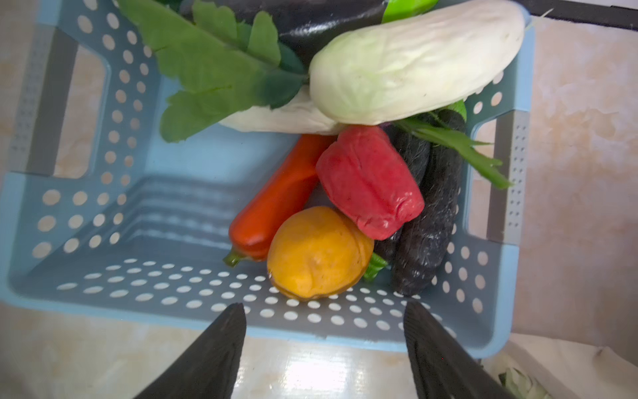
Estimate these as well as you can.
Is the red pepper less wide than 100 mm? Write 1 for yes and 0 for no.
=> 1
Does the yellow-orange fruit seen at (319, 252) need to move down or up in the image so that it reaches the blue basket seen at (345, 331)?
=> Down.
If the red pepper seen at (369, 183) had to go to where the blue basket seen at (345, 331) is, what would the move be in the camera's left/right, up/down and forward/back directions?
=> Left 16 mm, down 83 mm, back 9 mm.
